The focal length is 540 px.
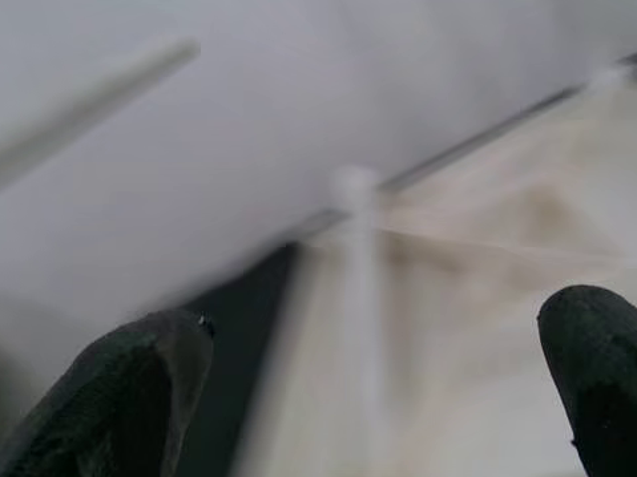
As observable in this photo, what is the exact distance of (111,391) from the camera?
68mm

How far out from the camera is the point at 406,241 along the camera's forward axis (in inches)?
18.52

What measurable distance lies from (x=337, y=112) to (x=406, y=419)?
0.575 meters

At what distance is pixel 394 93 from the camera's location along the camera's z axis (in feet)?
2.521

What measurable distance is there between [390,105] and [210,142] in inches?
10.39

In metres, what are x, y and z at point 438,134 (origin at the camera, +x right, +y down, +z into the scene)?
(0.171, -0.148, 0.774)

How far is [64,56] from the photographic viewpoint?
0.799 m

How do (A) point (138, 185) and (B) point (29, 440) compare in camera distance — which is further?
(A) point (138, 185)

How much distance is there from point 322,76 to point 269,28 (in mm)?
99

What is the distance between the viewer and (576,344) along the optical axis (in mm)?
83

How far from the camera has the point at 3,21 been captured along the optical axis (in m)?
0.802

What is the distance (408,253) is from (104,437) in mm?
398

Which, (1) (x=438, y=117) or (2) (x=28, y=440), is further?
(1) (x=438, y=117)

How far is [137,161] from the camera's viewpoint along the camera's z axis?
0.809 meters

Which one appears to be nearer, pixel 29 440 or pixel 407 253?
pixel 29 440

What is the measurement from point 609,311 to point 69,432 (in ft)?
0.248

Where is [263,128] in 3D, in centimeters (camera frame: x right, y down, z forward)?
(-7.8, -15.8, 78.5)

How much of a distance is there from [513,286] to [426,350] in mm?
66

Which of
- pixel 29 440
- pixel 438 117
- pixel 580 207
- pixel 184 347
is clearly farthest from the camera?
pixel 438 117

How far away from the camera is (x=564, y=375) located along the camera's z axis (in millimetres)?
86

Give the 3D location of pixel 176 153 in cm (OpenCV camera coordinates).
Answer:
(-20.8, -12.4, 80.0)

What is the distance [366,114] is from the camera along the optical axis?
2.552 feet

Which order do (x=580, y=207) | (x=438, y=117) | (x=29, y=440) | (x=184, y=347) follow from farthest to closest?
1. (x=438, y=117)
2. (x=580, y=207)
3. (x=184, y=347)
4. (x=29, y=440)
